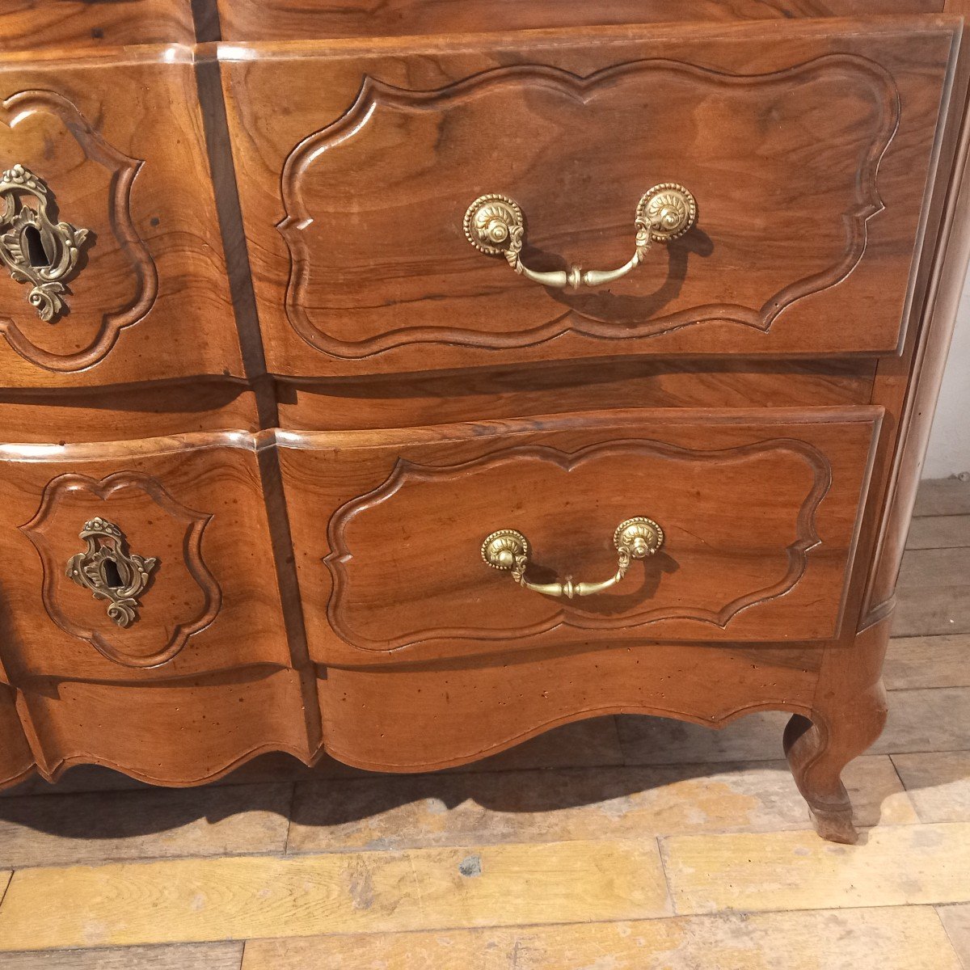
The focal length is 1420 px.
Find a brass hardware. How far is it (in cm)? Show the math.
Pixel: (509, 233)
Edges: (469, 241), (695, 219)
Size in pixels = √((695 - 469)² + (241 - 219)²) = 227 px
True size ≈ 15.7 cm
Depth = focal length × true size / size in pixels = 1420 × 15.7 / 227 = 98.2 cm
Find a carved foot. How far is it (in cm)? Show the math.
Pixel: (829, 761)
Edges: (816, 830), (864, 693)
Size in pixels = √((864 - 816)² + (830 - 693)²) = 145 px
True size ≈ 13.1 cm
Depth = focal length × true size / size in pixels = 1420 × 13.1 / 145 = 128.3 cm
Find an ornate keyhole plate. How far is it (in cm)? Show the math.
Pixel: (111, 569)
Edges: (87, 522), (135, 617)
Size in pixels = √((135 - 87)² + (617 - 522)²) = 106 px
True size ≈ 8.1 cm
Depth = focal length × true size / size in pixels = 1420 × 8.1 / 106 = 108.5 cm
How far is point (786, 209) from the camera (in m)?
0.992
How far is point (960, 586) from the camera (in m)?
1.668
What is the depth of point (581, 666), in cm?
117.8
